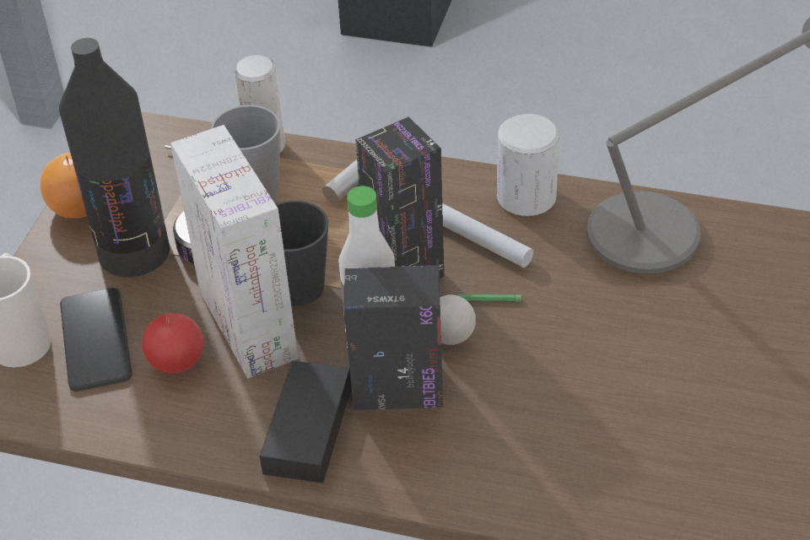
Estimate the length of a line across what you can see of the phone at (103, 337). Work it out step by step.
Real size: about 7.1 cm
Edge pixels: (64, 343), (126, 335)
Apparent size = sqrt((126 - 64)^2 + (343 - 335)^2) = 63 px
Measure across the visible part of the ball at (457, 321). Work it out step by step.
Real size: about 5.2 cm
Edge pixels: (457, 296), (458, 342)
Apparent size = sqrt((458 - 457)^2 + (342 - 296)^2) = 46 px
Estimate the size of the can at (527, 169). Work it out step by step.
Real size: about 12.6 cm
Edge pixels: (527, 216), (529, 114)
Apparent size = sqrt((529 - 527)^2 + (216 - 114)^2) = 102 px
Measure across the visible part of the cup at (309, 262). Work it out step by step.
Real size: about 11.7 cm
Edge pixels: (300, 201), (315, 299)
Apparent size = sqrt((315 - 300)^2 + (299 - 201)^2) = 99 px
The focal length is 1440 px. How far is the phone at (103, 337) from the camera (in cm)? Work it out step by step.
Distance = focal length * real size / apparent size = 1440 * 7.1 / 63 = 162.3 cm
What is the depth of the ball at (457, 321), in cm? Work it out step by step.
Distance = focal length * real size / apparent size = 1440 * 5.2 / 46 = 162.8 cm
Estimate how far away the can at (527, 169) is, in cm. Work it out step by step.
Distance = focal length * real size / apparent size = 1440 * 12.6 / 102 = 177.9 cm
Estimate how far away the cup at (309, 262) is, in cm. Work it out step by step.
Distance = focal length * real size / apparent size = 1440 * 11.7 / 99 = 170.2 cm
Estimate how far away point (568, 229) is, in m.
1.77
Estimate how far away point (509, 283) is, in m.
1.71
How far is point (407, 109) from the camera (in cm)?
327.0
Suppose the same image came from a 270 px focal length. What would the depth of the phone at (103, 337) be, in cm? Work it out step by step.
Distance = focal length * real size / apparent size = 270 * 7.1 / 63 = 30.4 cm
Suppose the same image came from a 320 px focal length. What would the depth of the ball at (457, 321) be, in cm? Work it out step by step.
Distance = focal length * real size / apparent size = 320 * 5.2 / 46 = 36.2 cm
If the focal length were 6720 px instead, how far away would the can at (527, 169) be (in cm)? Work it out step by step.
Distance = focal length * real size / apparent size = 6720 * 12.6 / 102 = 830.1 cm
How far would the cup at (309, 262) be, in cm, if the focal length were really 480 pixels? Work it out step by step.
Distance = focal length * real size / apparent size = 480 * 11.7 / 99 = 56.7 cm
